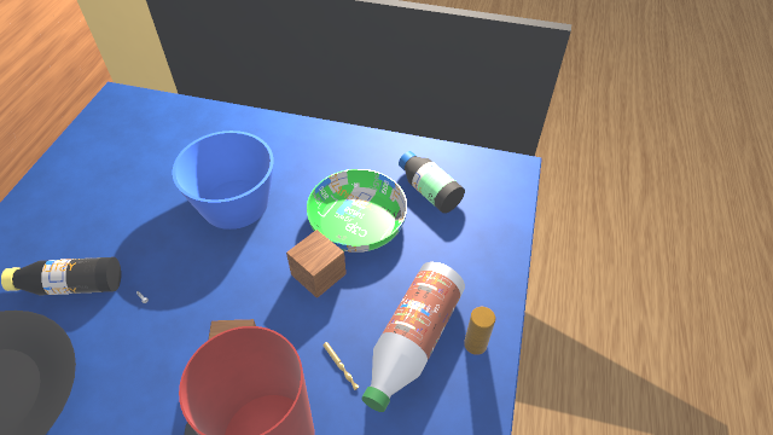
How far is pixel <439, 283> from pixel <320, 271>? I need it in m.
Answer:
0.152
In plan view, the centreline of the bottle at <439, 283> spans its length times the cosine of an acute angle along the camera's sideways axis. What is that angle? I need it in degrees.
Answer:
62
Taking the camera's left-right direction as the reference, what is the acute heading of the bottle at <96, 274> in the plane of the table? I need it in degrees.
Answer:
4
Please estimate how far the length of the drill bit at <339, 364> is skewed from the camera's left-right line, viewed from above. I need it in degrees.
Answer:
54
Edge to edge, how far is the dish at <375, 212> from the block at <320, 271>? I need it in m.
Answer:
0.006
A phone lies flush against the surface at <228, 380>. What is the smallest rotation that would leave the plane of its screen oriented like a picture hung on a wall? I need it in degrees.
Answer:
1
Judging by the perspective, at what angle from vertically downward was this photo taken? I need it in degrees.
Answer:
39
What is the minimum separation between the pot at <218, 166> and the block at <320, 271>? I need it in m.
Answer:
0.095
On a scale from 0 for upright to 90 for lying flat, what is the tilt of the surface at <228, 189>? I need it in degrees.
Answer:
89
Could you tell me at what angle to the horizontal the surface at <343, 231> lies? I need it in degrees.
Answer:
0
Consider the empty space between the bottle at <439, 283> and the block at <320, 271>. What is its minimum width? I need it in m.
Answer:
0.095
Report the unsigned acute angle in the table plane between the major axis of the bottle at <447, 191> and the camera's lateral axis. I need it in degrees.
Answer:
51
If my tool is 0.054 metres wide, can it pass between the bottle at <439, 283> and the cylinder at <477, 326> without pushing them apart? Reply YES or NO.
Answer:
NO
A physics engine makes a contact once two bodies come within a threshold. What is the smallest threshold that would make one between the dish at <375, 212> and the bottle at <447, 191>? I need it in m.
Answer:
0.026
